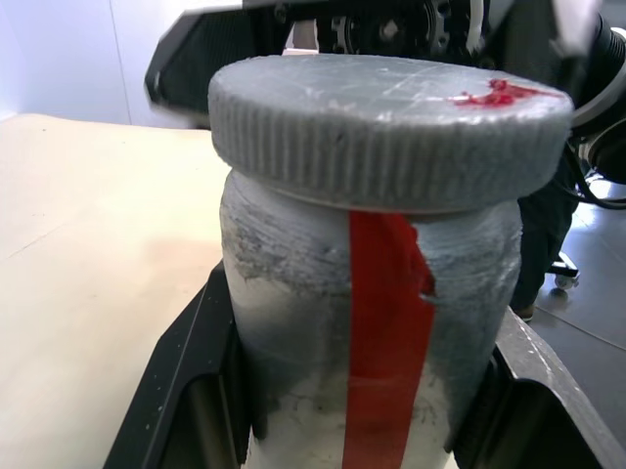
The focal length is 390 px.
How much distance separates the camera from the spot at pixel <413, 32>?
11.4 cm.
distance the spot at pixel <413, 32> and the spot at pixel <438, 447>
10.9 cm.
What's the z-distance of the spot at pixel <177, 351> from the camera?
6.0 cm.
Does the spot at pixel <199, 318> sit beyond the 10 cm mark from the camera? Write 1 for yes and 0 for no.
0
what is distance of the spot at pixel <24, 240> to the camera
32.4 cm.
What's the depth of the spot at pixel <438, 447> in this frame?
6.5 cm.
